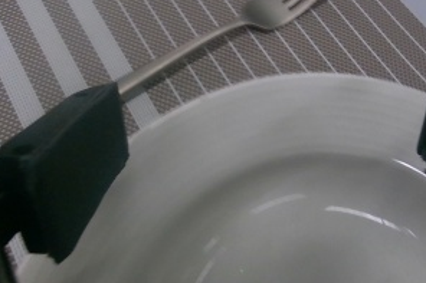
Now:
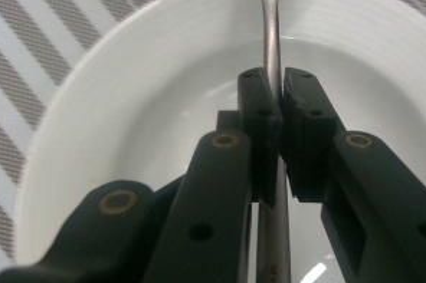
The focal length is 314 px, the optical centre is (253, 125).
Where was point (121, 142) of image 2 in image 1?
[138, 262]
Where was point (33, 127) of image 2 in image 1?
hidden
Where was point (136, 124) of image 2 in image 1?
[160, 239]
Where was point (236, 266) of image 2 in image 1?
on the gripper
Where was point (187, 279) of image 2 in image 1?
on the gripper
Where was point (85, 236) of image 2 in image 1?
on the gripper
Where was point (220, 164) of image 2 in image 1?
on the gripper
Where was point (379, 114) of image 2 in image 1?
out of view
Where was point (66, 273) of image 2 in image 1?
on the gripper
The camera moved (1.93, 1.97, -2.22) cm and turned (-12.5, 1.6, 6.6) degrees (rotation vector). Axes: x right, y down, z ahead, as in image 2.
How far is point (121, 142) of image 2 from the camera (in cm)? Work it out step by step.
In image 1: (138, 262)
Lens distortion: small
Without the rotation = (138, 262) rotated by (12.5, -1.6, -6.6) degrees = (148, 199)
Parallax in y = 199 - 142 = 57 px
Pixels from centre = 199 - 125 = 74 px
Depth = (focal length * move down - pixels from centre * move ahead) / parallax = (314 * 1.97 - 74 * (-2.22)) / 57 = (618.58 - (-164.28)) / 57 = 782.86 / 57 = 13.7 cm
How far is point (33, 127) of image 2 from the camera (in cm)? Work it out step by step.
In image 1: hidden, so can't triangulate
Depth: about 15.9 cm
